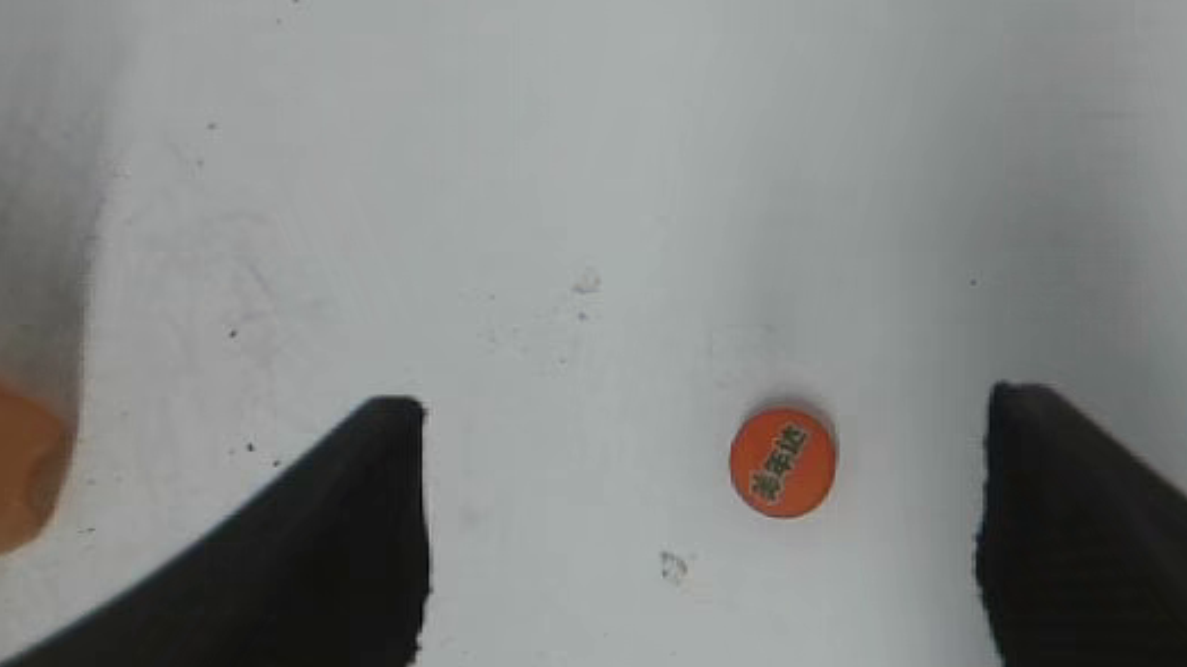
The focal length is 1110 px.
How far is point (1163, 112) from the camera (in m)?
0.312
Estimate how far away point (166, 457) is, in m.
0.336
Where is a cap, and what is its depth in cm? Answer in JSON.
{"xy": [779, 457], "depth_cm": 29.8}
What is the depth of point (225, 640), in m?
0.075
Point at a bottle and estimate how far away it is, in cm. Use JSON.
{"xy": [21, 466], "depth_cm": 32.2}
